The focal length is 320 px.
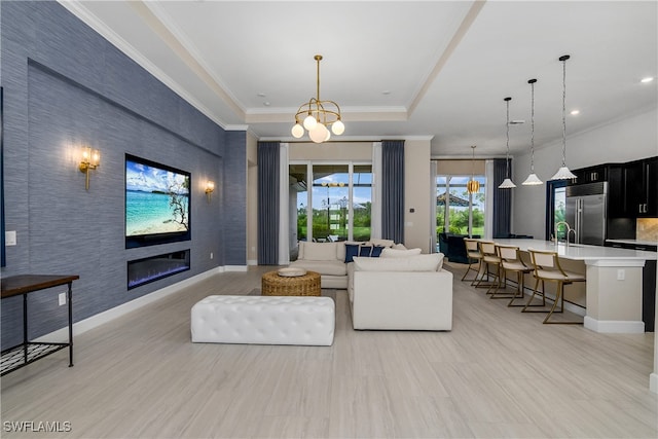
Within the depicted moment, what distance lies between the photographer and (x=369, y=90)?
18.3ft

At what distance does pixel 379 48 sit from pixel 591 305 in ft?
13.1

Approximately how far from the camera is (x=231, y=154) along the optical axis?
707 centimetres

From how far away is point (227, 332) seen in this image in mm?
3084

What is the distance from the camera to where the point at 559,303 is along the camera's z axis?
4.45 meters

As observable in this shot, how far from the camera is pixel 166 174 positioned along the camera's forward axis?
16.0ft

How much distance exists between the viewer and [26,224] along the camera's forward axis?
2672mm

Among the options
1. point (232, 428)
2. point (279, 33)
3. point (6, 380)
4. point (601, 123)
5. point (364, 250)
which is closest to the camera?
point (232, 428)

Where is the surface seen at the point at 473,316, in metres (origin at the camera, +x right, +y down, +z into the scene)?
(1.83, 1.22, 4.04)

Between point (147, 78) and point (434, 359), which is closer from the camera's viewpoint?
point (434, 359)

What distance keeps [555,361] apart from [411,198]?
5313mm

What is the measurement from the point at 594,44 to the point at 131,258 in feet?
19.9

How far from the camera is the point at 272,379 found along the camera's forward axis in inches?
95.3

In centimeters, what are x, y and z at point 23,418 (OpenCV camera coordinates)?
(-187, 122, 195)

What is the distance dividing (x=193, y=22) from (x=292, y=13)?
3.78ft

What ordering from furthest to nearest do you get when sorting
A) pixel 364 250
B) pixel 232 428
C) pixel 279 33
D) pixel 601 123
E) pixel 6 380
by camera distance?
pixel 601 123, pixel 364 250, pixel 279 33, pixel 6 380, pixel 232 428

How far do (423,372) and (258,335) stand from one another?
5.00 ft

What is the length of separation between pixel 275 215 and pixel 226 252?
1528mm

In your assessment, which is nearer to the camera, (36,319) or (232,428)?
(232,428)

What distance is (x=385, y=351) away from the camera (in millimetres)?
2965

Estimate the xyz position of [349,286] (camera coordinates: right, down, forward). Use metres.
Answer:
(0.28, 0.93, 4.43)

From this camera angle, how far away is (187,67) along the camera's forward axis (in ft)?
13.9
